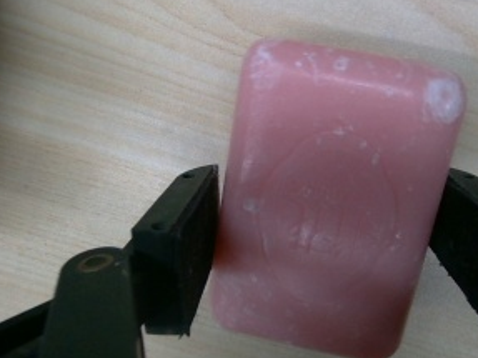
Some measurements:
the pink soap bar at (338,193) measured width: 0.044 m
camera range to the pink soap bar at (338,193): 0.073 m
